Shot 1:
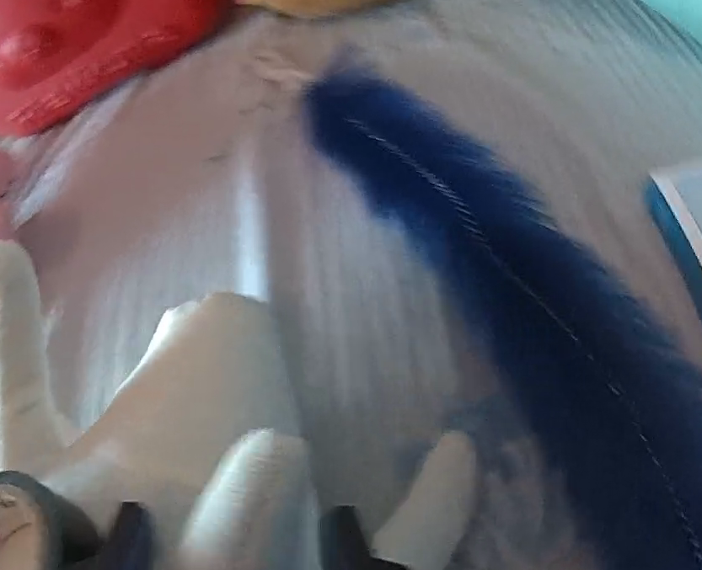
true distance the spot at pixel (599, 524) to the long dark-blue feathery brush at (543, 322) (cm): 7.0
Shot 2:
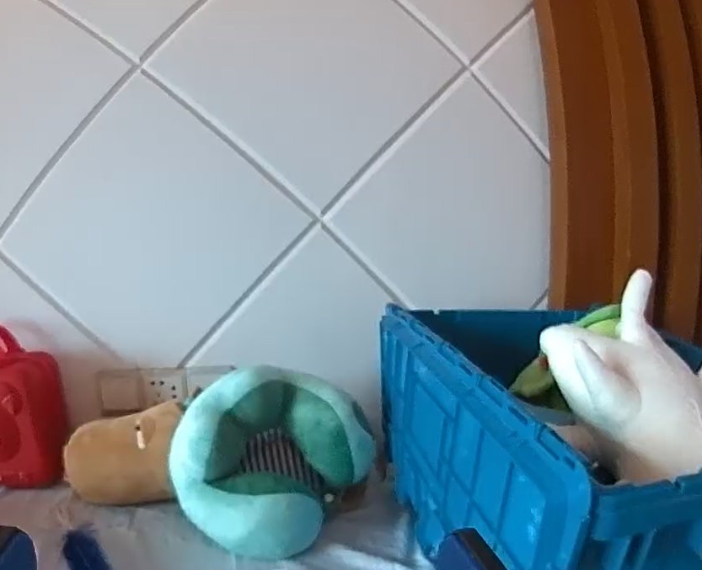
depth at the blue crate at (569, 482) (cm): 29.9
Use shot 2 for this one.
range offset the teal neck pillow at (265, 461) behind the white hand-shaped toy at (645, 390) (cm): 27.8
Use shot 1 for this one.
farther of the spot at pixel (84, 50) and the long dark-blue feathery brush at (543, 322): spot at pixel (84, 50)
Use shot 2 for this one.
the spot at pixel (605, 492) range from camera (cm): 27.9
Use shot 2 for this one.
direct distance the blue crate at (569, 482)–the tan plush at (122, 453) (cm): 64.8
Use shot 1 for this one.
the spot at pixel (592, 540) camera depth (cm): 13.6
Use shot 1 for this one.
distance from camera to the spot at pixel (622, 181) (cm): 19.7
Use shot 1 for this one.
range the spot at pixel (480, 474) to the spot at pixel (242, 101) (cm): 27.5
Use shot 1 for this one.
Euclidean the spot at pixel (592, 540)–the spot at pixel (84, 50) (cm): 48.9
